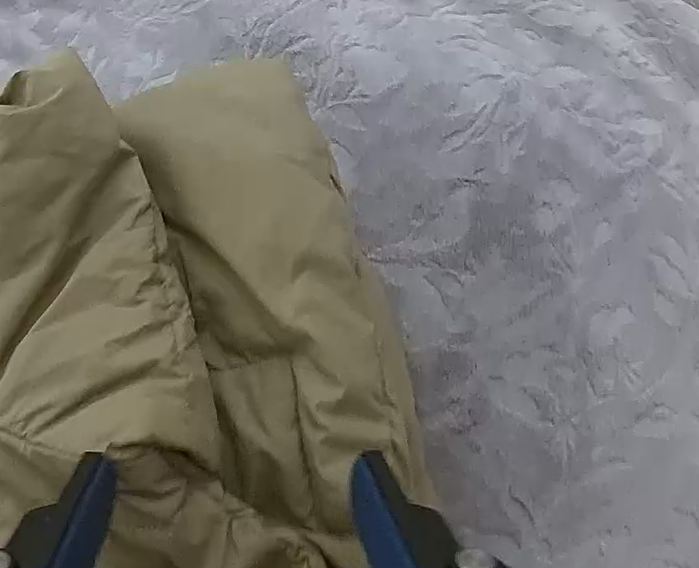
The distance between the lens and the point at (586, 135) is 24.9 centimetres.
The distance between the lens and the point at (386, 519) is 9.2 centimetres.
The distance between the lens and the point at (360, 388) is 14.8 centimetres.
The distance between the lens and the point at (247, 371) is 15.5 centimetres.
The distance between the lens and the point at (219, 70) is 19.2 centimetres.
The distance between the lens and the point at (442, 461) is 21.1 centimetres.
